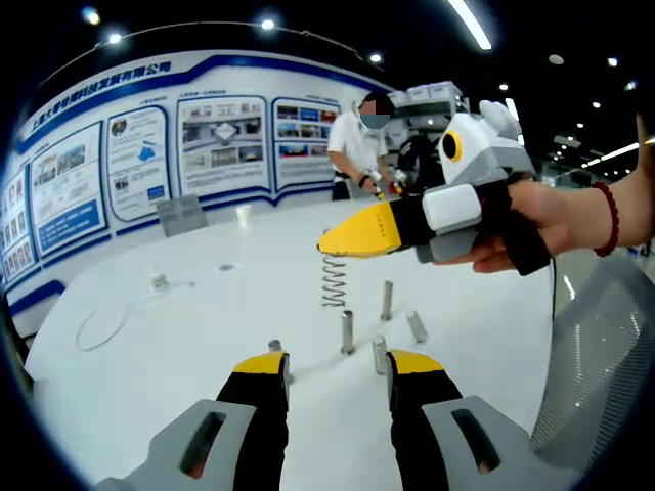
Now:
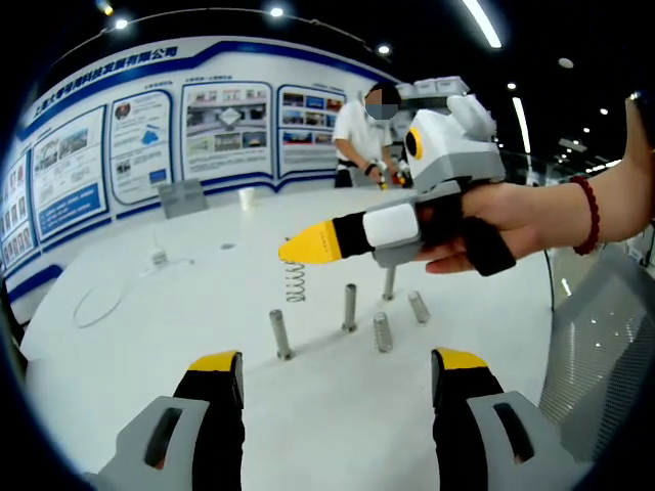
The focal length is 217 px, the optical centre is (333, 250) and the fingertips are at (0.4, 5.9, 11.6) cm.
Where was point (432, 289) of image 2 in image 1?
[429, 309]
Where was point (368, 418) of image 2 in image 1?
[366, 439]
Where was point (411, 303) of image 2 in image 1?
[409, 322]
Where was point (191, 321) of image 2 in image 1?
[194, 347]
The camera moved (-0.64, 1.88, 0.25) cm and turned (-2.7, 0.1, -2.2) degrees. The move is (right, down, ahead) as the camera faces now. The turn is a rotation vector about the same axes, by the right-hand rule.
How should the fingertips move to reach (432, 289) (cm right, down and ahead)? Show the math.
Match in image 1: (429, 309)
Lens distortion: too large to triangulate
Depth ≈ 30.5 cm
Right of the camera ≈ 15.2 cm
Down from the camera ≈ 6.0 cm
From the fingertips = (right, down, depth) - fingertips = (15.2, 6.0, 30.5) - (0.4, 5.9, 11.6) = (14.8, 0.1, 18.9) cm
If I closed now, would that point be between the fingertips? no
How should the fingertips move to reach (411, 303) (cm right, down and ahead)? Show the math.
Match in image 1: (409, 322)
Lens distortion: too large to triangulate
Depth ≈ 27.2 cm
Right of the camera ≈ 10.5 cm
Down from the camera ≈ 7.0 cm
From the fingertips = (right, down, depth) - fingertips = (10.5, 7.0, 27.2) - (0.4, 5.9, 11.6) = (10.1, 1.1, 15.6) cm
If I closed now, would that point be between the fingertips? no
